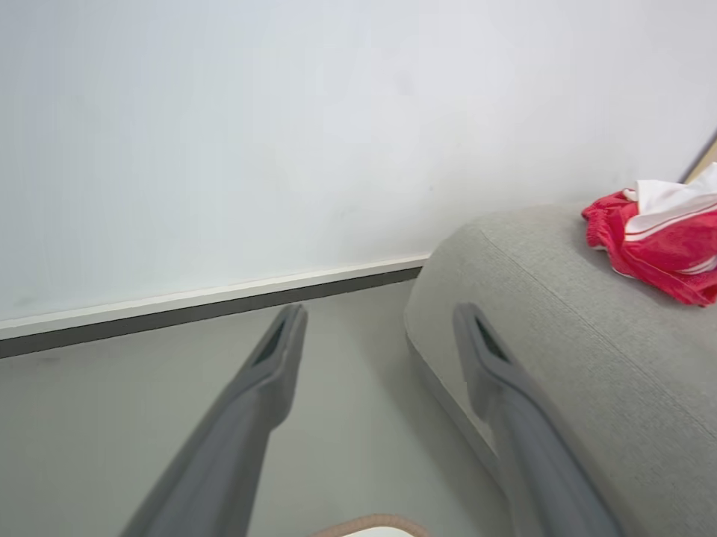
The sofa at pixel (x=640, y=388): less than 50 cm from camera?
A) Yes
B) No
A
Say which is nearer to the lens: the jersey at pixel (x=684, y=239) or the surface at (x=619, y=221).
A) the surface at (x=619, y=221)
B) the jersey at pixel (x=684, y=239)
B
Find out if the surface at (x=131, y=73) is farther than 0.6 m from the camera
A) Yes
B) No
B
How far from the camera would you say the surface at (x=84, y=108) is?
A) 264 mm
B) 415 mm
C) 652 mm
B
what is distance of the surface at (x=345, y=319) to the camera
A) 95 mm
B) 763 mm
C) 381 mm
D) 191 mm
B
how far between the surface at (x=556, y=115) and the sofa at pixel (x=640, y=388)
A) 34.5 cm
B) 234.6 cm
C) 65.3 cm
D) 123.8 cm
C
